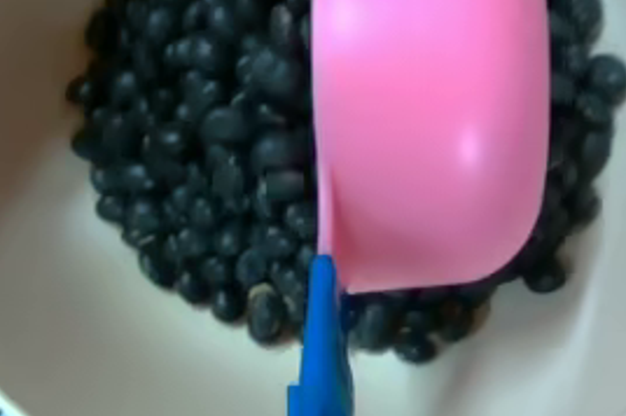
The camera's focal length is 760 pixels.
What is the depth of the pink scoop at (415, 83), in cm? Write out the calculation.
Actual size ≈ 3.9 cm
Edges: (313, 87), (548, 80)
Size in pixels = sqrt((548 - 313)^2 + (87 - 80)^2) = 235 px
Depth = focal length * actual size / size in pixels = 760 * 3.9 / 235 = 12.6 cm
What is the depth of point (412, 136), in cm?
12.1
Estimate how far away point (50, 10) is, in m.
0.177
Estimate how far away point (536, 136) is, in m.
0.126
